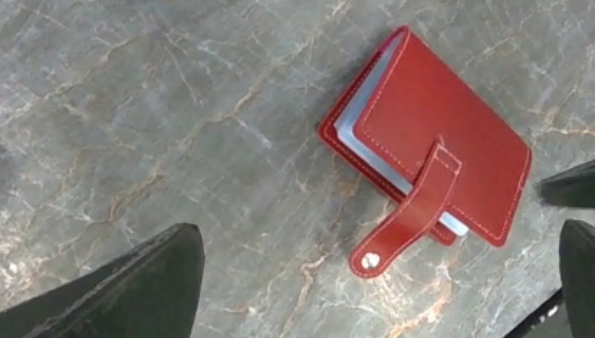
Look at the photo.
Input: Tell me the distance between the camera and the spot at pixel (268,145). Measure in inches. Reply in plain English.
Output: The depth is 12.5in.
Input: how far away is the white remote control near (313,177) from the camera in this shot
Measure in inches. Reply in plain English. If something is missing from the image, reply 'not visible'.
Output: not visible
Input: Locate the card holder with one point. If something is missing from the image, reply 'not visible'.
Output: (454,137)
